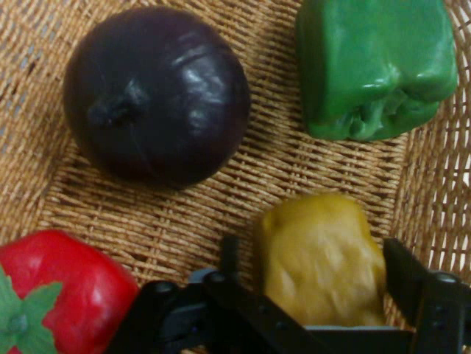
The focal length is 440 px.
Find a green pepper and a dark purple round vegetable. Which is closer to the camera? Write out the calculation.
Green pepper: pixel (377, 60), depth ~ 19.0 cm
Dark purple round vegetable: pixel (157, 94), depth ~ 16.5 cm
Comparison: 16.5 < 19.0
Closer to the camera: dark purple round vegetable
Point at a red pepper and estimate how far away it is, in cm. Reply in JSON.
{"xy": [66, 305], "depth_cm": 15.2}
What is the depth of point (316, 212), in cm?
17.9
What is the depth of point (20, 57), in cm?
22.0
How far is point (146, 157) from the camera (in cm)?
17.4
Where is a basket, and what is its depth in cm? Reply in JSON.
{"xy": [409, 180], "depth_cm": 23.9}
